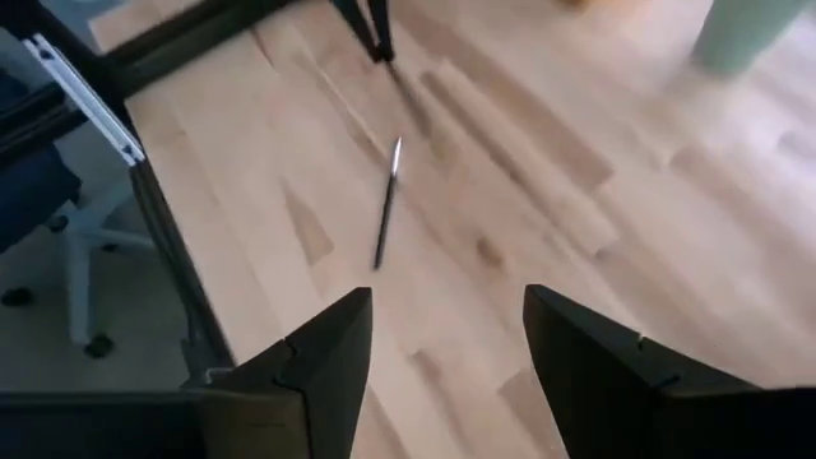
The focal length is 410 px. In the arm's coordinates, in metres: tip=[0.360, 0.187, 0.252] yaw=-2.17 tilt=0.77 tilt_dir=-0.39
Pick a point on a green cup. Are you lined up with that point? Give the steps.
Green cup: at (746, 23)
Going straight down, the gripper lands at: (488, 369)
Error right in the image ~ 0.252 m
Error up in the image ~ 0.289 m
Image right, in the arm's axes = (cos(yaw), sin(yaw)) = (cos(-2.17), sin(-2.17)) = (-0.564, -0.826)
Image up, in the arm's axes = (-sin(yaw), cos(yaw)) = (0.826, -0.564)
Move = error right * image right + error up * image up = 0.252 * (-0.564, -0.826) + 0.289 * (0.826, -0.564) = (0.097, -0.371) m
Goal = tip + move = (0.360, 0.187) + (0.097, -0.371) = (0.457, -0.184) m
Distance to move = sqrt(0.097**2 + (-0.371)**2) = 0.383 m
Lined up (within 0.02 m)? 0.383 >= 0.02, so no
